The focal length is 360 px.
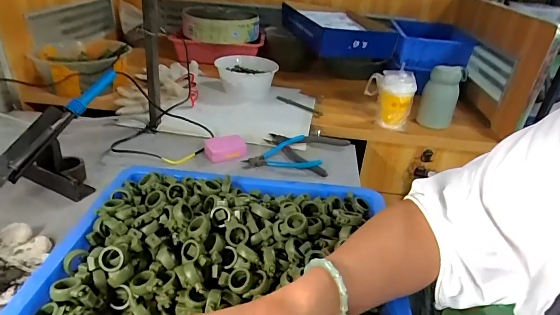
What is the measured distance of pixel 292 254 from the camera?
1.325 ft

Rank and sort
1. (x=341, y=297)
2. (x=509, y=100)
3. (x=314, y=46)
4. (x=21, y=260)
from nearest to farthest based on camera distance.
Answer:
(x=341, y=297), (x=21, y=260), (x=509, y=100), (x=314, y=46)

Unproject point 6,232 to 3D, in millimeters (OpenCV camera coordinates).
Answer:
(-370, 101, 490)

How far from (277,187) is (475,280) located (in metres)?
0.27

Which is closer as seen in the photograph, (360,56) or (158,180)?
(158,180)

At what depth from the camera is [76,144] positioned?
74.9 cm

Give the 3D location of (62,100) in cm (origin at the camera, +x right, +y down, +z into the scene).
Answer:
(-55.7, -14.6, 92.6)

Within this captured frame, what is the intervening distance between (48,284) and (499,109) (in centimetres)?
94.6

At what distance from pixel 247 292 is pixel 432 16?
1167 mm

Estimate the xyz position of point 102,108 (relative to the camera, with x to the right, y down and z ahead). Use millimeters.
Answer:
(-441, -122, 897)

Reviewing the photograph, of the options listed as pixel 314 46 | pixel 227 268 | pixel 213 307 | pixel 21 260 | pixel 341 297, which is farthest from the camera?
pixel 314 46

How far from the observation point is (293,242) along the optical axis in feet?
1.35

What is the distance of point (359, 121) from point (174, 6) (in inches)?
43.59

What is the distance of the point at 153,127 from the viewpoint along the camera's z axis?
0.83 meters

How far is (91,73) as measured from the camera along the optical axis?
2.896ft

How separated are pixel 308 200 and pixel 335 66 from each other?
643mm

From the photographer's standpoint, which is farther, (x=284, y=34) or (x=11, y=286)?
(x=284, y=34)

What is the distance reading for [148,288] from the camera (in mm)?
371

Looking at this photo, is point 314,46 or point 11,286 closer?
point 11,286

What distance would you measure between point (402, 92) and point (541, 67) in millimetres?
276

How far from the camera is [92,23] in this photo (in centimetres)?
125.9

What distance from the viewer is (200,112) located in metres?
0.90

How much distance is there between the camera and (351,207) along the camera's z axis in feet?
1.63
